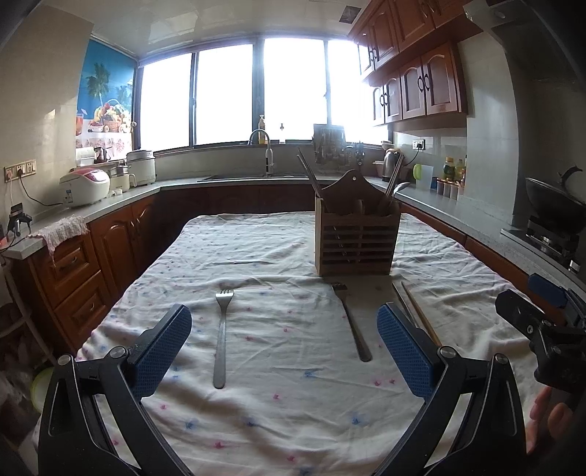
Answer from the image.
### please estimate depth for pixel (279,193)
about 1.41 metres

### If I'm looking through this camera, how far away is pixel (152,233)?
about 1.31 metres

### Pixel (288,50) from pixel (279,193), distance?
about 1.59 metres

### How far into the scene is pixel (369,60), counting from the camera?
about 1.28 metres

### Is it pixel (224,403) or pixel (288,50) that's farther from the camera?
pixel (288,50)

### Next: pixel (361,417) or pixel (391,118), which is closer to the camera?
pixel (361,417)

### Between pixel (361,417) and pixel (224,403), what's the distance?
about 0.13 metres

